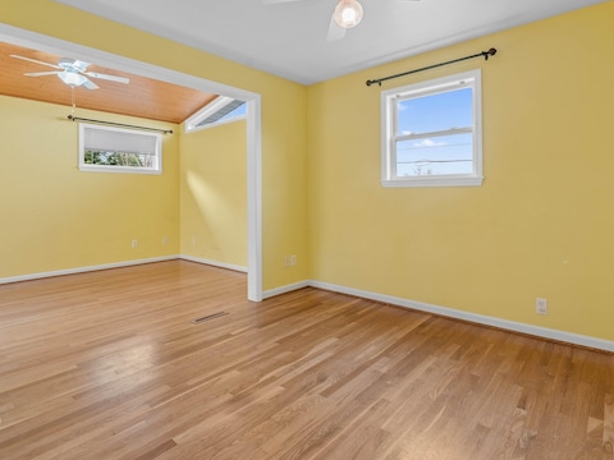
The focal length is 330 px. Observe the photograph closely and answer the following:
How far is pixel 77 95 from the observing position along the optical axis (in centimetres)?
508

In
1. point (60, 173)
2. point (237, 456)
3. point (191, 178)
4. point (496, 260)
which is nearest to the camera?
point (237, 456)

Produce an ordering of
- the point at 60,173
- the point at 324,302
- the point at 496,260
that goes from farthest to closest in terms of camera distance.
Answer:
the point at 60,173 > the point at 324,302 > the point at 496,260

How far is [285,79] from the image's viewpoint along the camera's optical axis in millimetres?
4130

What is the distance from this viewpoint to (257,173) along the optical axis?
3.89m

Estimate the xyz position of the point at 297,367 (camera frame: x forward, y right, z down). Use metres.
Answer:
(2.34, -0.06, 0.97)

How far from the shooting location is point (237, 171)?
5.50 m

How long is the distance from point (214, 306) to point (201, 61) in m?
2.56

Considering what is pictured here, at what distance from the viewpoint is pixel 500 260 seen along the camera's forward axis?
2.87 metres

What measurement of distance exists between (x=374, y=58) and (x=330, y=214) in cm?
184

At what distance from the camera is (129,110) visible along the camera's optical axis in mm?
5754

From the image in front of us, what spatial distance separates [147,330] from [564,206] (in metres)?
3.74

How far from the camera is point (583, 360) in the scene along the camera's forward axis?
2.27 metres

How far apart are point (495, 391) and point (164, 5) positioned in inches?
140

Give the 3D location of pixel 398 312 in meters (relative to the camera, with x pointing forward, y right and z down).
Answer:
(3.41, 0.97, 0.87)

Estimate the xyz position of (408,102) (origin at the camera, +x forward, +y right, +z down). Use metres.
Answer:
(3.49, 1.11, -1.38)

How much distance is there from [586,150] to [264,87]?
10.6ft

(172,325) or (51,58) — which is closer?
(172,325)

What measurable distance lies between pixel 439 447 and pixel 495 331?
1.67 meters

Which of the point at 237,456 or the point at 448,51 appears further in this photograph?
the point at 448,51

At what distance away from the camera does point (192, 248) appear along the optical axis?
6.54 metres

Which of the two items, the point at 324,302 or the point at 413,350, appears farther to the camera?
the point at 324,302

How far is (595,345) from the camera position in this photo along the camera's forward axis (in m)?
2.42
